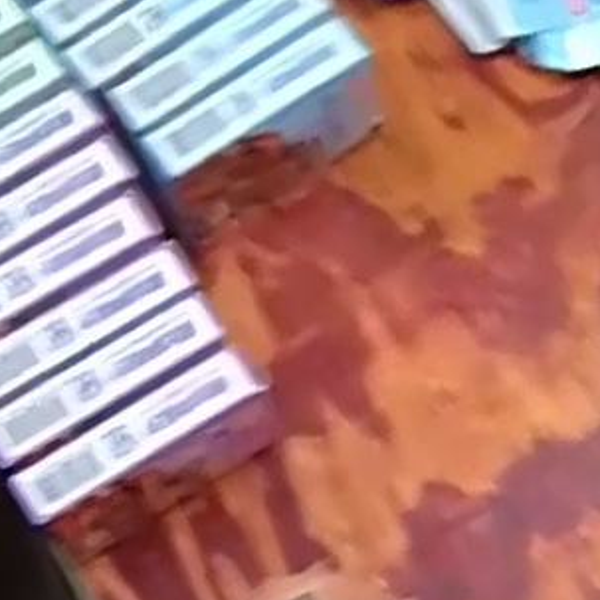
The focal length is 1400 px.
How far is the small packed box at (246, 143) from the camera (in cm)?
57.0
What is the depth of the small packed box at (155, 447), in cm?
52.5
